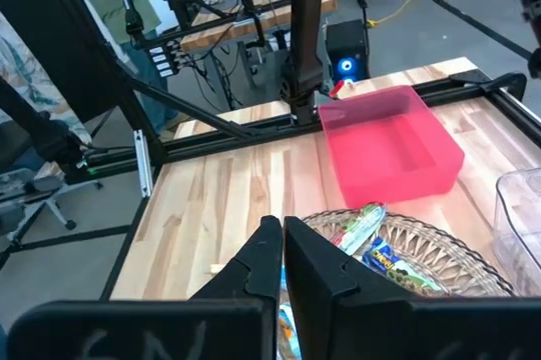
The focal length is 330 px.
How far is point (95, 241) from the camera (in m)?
1.952
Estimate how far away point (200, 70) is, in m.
1.820
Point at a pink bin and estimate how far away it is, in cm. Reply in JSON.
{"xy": [397, 154], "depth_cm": 60.3}
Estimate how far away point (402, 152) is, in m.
0.602
